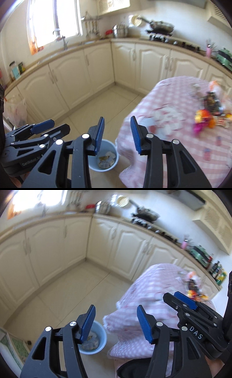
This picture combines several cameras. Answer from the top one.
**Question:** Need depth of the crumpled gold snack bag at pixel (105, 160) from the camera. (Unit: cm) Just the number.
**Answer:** 62.1

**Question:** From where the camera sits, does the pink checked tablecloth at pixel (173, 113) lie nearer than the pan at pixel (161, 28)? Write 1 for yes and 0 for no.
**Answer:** 1

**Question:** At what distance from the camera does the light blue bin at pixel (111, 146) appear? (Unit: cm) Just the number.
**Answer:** 58.0

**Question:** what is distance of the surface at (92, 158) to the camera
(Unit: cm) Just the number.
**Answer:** 60.9

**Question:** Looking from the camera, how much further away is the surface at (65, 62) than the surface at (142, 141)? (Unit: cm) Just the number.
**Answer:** 72.0

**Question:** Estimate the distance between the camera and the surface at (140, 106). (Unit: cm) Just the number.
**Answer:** 22.3

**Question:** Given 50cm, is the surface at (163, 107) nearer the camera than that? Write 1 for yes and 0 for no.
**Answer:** 1

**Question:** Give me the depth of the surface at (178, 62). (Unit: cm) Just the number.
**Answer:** 65.8

